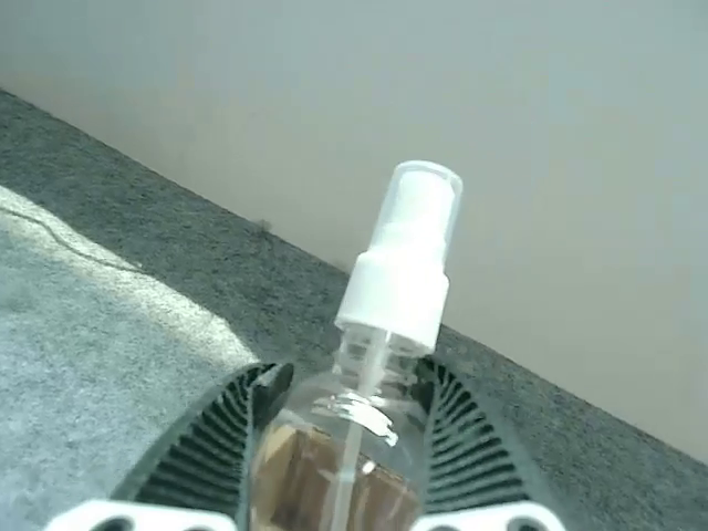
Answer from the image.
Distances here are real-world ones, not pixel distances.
Between the spot at pixel (497, 163) and the spot at pixel (92, 347), the distance is 8.3 inches.
Between the spot at pixel (530, 239) and the spot at pixel (490, 313), the distance is 2.0 inches.
Between the spot at pixel (110, 71) and the spot at pixel (351, 174), the distance is 7.5 inches.
